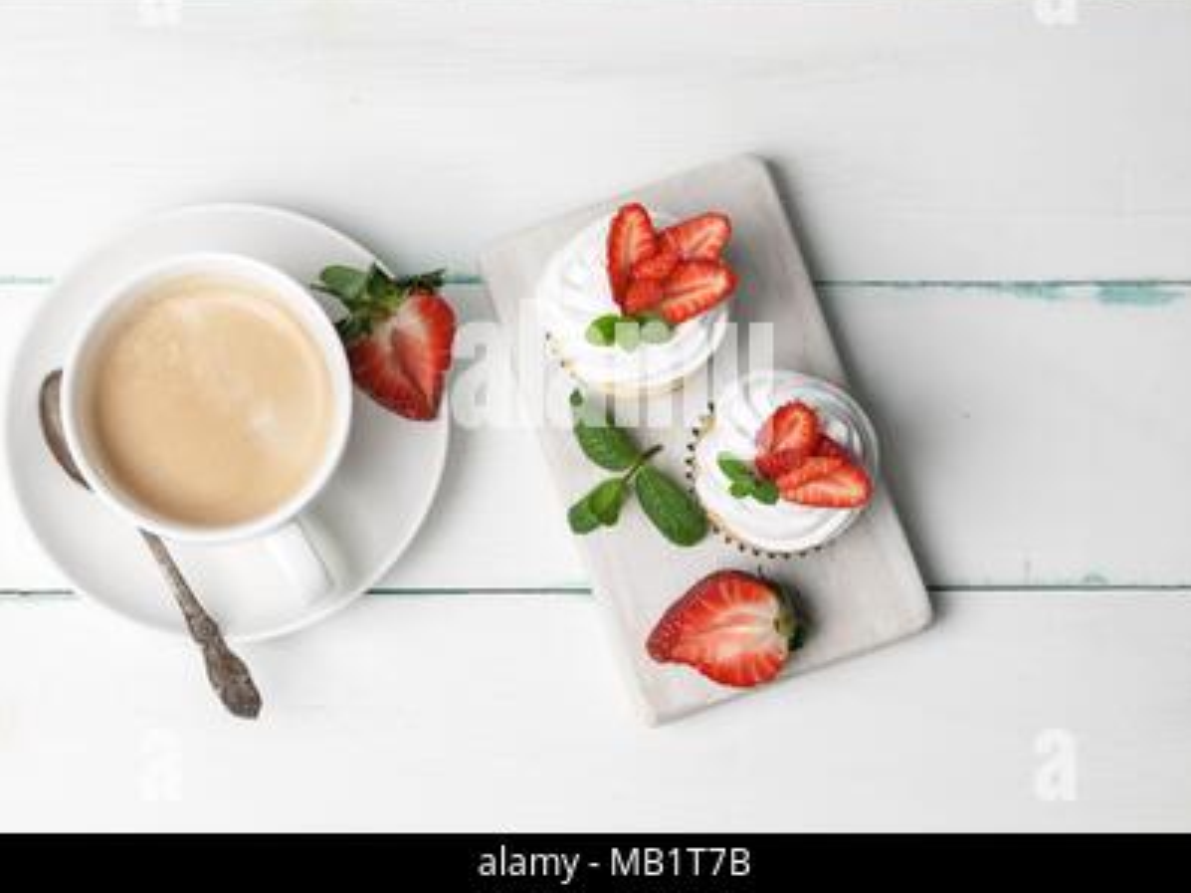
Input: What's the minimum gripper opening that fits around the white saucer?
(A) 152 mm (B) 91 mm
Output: (A) 152 mm
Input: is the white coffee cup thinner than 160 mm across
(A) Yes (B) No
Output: (A) Yes
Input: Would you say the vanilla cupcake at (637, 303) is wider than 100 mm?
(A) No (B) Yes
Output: (A) No
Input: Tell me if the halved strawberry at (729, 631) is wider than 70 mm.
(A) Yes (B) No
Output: (B) No
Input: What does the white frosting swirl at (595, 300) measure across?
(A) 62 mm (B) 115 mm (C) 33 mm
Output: (A) 62 mm
